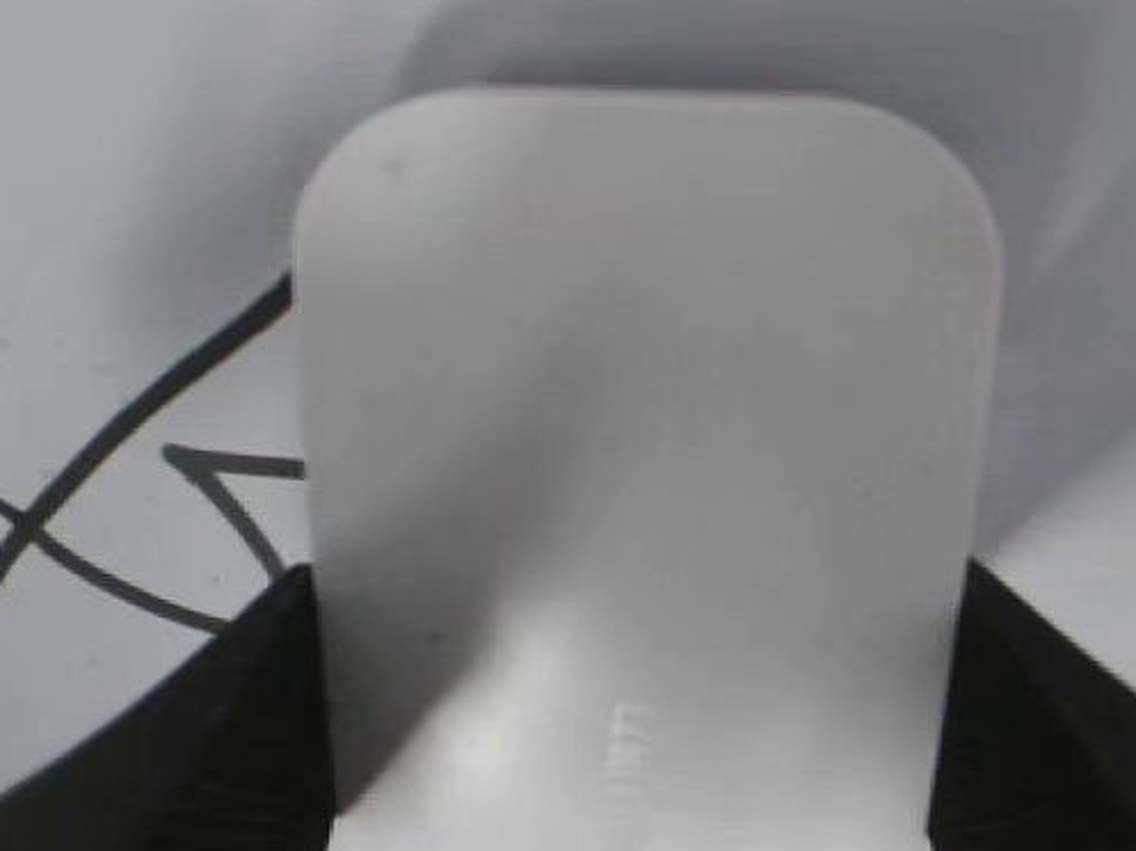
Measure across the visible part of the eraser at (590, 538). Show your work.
Real span: about 6.1 cm
Edges: (314, 538), (968, 538)
Span in pixels = 968 - 314 = 654 px
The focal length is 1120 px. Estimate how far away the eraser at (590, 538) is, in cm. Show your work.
Depth = focal length * real span / span in pixels = 1120 * 6.1 / 654 = 10.4 cm
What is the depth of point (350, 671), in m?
0.110
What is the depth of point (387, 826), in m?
0.114
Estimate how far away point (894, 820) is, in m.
0.112
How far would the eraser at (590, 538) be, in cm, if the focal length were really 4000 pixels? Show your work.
Depth = focal length * real span / span in pixels = 4000 * 6.1 / 654 = 37.3 cm
